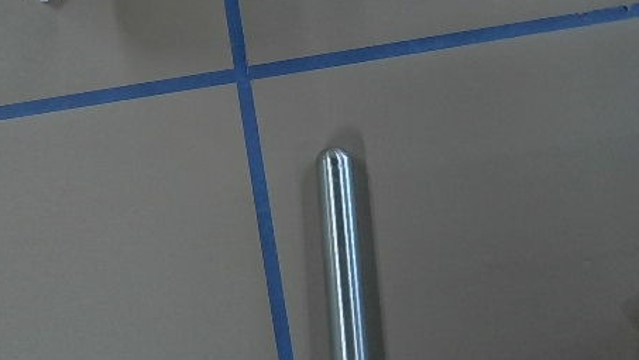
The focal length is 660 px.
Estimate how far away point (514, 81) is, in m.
0.45
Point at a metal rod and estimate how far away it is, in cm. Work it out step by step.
Location: (336, 168)
Opposite edges: (328, 290), (361, 288)
Apparent span = √((361 - 328)² + (290 - 288)²) = 33 px
Actual span ≈ 2.2 cm
Depth = focal length · actual span / apparent span = 660 · 2.2 / 33 = 44.0 cm
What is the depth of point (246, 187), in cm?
44.3
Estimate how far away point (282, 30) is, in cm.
45.3
